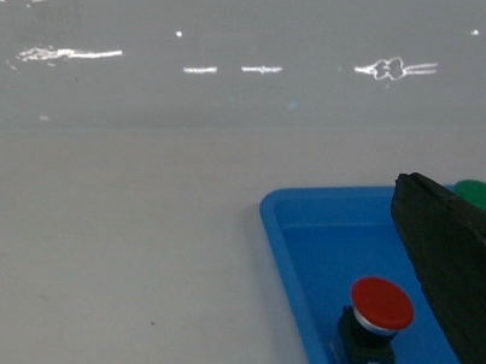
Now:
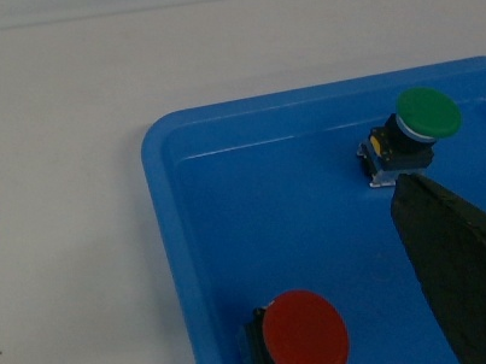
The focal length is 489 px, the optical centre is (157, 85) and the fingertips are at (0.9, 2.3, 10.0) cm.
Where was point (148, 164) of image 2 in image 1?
[265, 215]
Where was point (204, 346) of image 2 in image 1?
[310, 339]
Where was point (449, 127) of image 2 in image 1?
out of view
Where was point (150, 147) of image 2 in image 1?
[266, 206]
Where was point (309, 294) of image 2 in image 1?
[382, 280]
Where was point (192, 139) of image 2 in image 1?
[296, 209]
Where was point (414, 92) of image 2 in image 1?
[467, 181]
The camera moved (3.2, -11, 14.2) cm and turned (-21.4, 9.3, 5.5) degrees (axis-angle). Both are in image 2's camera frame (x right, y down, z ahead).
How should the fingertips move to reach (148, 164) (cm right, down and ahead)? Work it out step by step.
In image 1: (265, 215)
Lens distortion: small
Without the rotation = (265, 215) rotated by (21.4, -9.3, -5.5) degrees = (184, 22)
Shift in y = 22 - 164 = -142 px
Pixels from centre = 22 - 85 = -63 px
Depth = (focal length * move down - pixels from centre * move ahead) / shift = (489 * (-11) - (-63) * 14.2) / (-142) = (-5379 - (-894.6)) / (-142) = -4484.4 / (-142) = 31.6 cm
Right of the camera = (x - centre x) * depth / focal length = (148 - 157) * 31.6 / 489 = -0.6 cm
Down from the camera = (y - centre y) * depth / focal length = (164 - 85) * 31.6 / 489 = 5.1 cm
From the fingertips = (right, down, depth) - fingertips = (-0.6, 5.1, 31.6) - (0.9, 2.3, 10.0) = (-1.5, 2.8, 21.6) cm
If I closed now, would that point be between the fingertips? no
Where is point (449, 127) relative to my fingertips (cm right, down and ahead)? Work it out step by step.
In image 1: out of view, so can't triangulate
Depth by eye ≈ 29.2 cm
Right of the camera ≈ 17.6 cm
Down from the camera ≈ 2.5 cm
From the fingertips = (right, down, depth) - fingertips = (17.6, 2.5, 29.2) - (0.9, 2.3, 10.0) = (16.7, 0.2, 19.2) cm
If I closed now, would that point be between the fingertips? no
